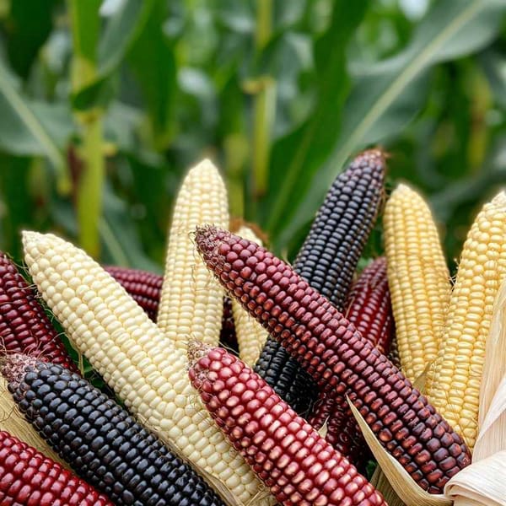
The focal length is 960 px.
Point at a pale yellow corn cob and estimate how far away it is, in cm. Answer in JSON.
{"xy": [415, 279], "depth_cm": 63.9}
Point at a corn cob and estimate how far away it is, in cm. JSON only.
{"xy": [337, 356], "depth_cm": 54.3}
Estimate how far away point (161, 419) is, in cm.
54.1
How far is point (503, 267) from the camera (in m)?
0.586
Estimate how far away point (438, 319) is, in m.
0.623
